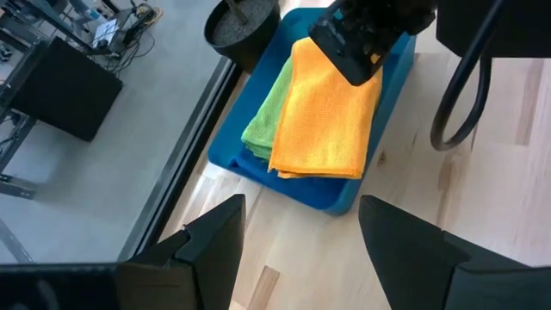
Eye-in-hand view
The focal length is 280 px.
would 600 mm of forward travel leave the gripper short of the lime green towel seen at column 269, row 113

No

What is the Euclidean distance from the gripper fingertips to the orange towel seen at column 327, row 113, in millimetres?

196 mm

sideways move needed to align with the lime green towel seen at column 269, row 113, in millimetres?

22 mm to the left

